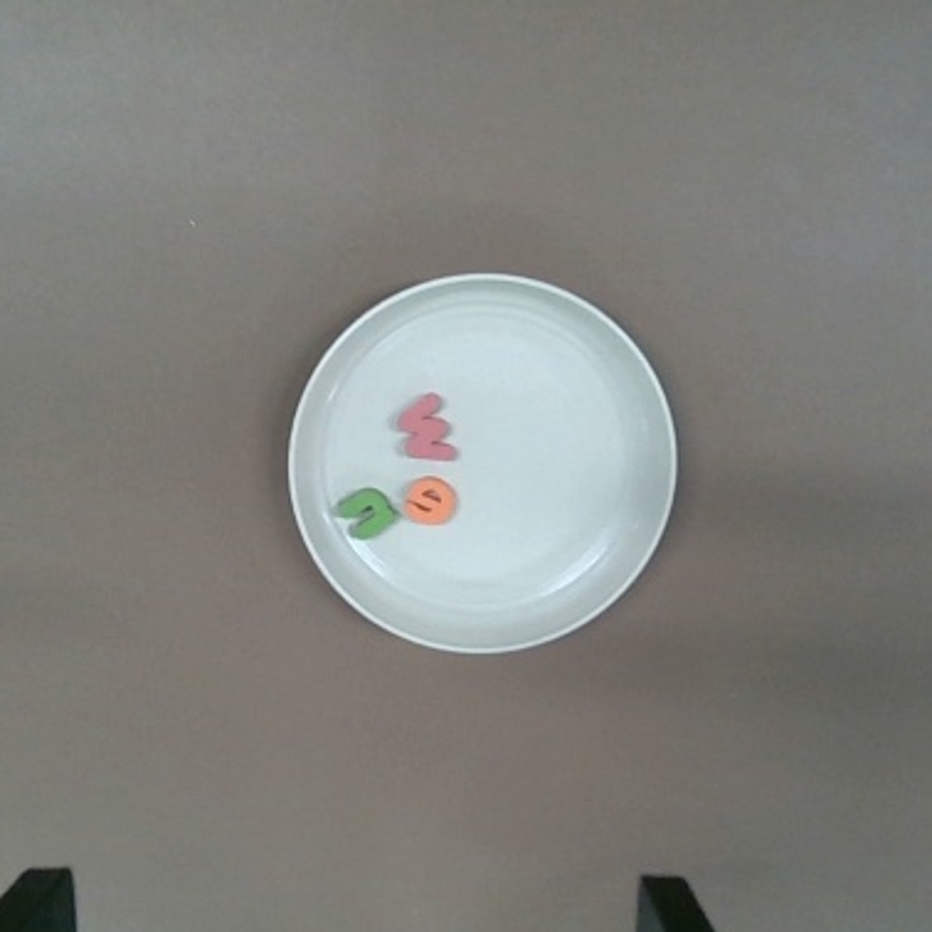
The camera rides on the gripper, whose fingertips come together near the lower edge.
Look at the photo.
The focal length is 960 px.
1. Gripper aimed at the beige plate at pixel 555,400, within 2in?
no
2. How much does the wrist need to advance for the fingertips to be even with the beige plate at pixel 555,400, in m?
roughly 0.347m
